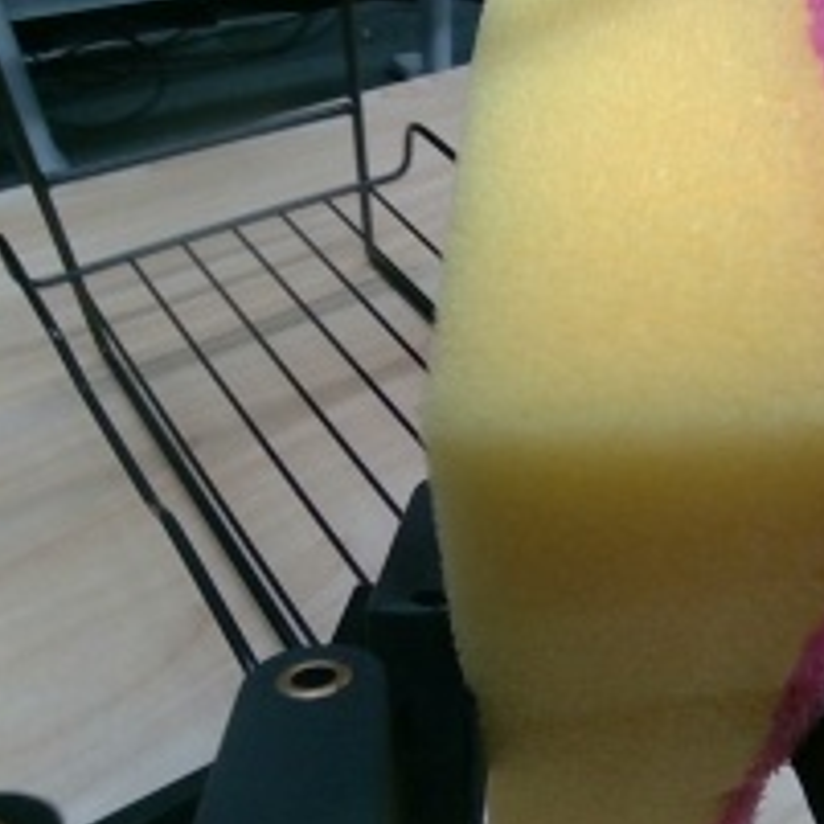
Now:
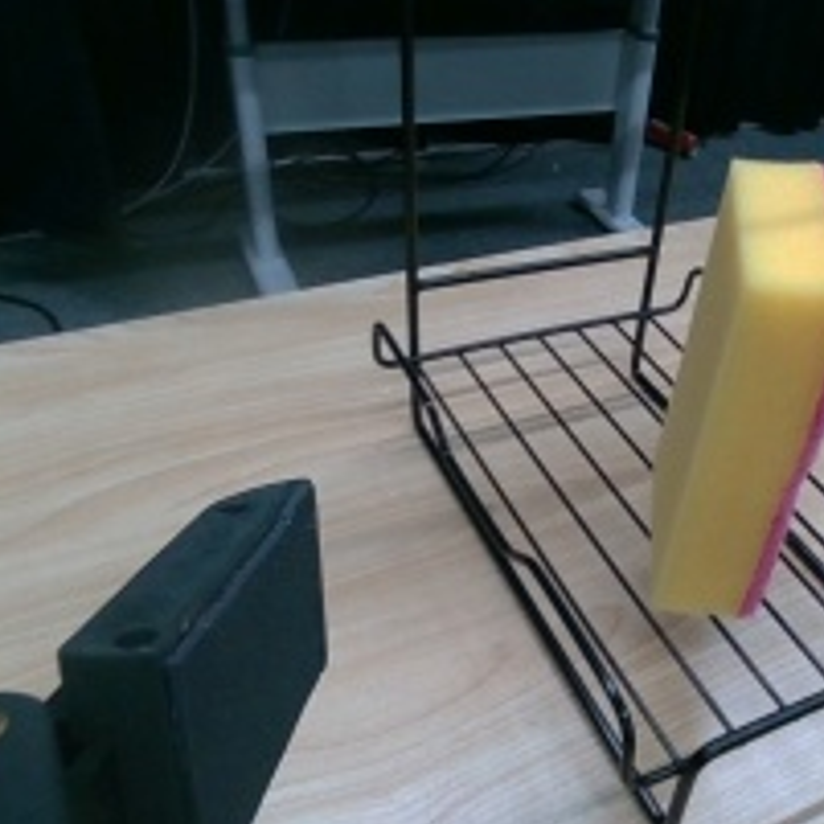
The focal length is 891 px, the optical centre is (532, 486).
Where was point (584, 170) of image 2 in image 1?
[396, 32]
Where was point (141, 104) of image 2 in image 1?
out of view
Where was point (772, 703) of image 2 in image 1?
hidden
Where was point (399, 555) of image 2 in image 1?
[79, 516]
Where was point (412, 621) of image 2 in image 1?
[93, 594]
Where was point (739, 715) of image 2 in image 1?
hidden
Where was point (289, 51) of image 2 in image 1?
out of view
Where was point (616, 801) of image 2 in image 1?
hidden
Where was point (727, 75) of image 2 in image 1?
out of view
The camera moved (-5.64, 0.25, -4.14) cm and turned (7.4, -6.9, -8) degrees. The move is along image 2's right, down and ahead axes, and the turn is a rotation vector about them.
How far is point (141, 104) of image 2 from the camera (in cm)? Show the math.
Match in image 1: out of view, so can't triangulate
Depth by eye ≈ 160.3 cm
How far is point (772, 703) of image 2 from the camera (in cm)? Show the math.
Match in image 1: hidden, so can't triangulate
Depth by eye ≈ 28.0 cm
